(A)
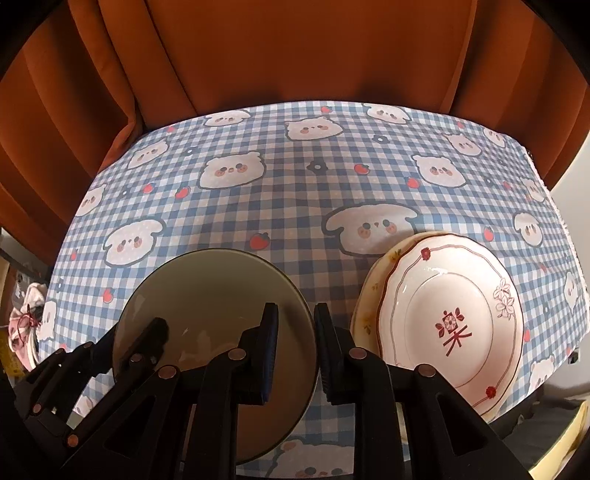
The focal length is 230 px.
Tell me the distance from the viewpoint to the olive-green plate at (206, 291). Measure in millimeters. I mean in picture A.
135 mm
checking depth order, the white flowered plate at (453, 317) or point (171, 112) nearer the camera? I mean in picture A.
the white flowered plate at (453, 317)
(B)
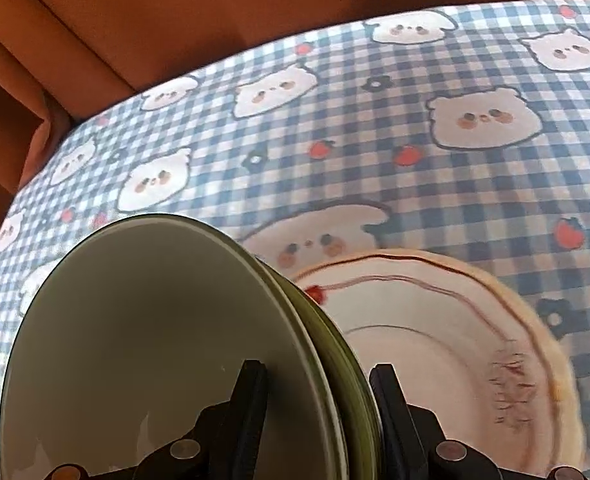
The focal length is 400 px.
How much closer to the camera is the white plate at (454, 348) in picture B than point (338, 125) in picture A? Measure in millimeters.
173 mm
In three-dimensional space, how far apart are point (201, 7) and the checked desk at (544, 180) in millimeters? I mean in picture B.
434 mm
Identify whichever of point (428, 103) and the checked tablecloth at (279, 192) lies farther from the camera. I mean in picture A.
point (428, 103)
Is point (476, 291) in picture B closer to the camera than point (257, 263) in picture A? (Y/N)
N
